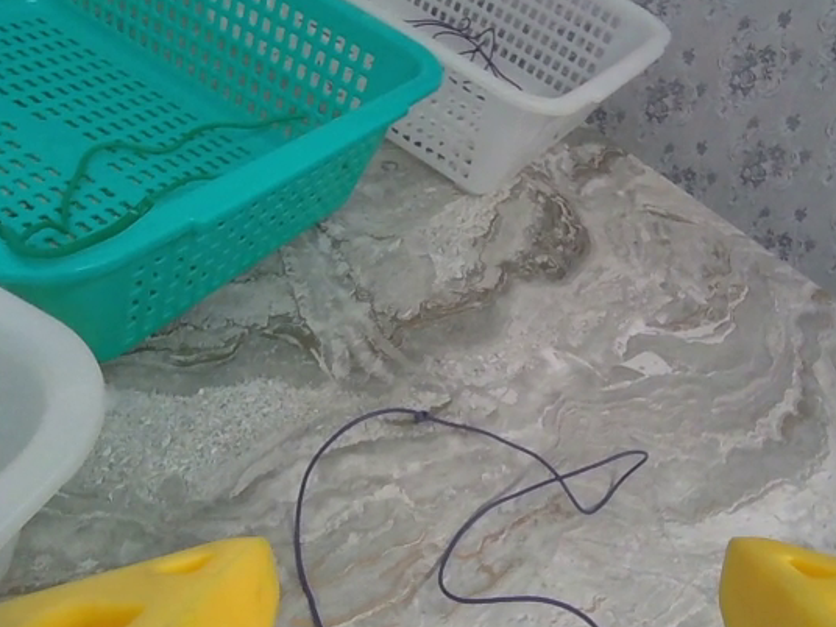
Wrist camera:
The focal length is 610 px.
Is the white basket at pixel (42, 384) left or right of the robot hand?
Left.

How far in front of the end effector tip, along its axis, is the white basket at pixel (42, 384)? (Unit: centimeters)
7.4 cm.

